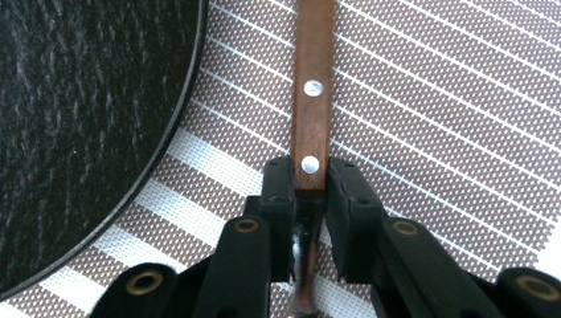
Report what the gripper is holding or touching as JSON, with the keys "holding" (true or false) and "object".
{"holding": true, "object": "utensil with a brown wooden handle"}
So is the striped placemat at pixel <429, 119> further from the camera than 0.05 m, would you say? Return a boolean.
True
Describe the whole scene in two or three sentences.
A black two-fingered gripper reaches in from the bottom edge and grasps a utensil with a brown wooden handle and two silvery rivets. Beneath it is a woven grey-brown mat with white stripes. Part of a round, black, textured plate fills the left side.
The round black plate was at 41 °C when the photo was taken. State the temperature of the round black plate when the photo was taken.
41 °C
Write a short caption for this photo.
Gripper holding a wooden-handled utensil
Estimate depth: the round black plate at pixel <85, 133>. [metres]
0.101 m
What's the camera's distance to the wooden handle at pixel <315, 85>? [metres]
0.087 m
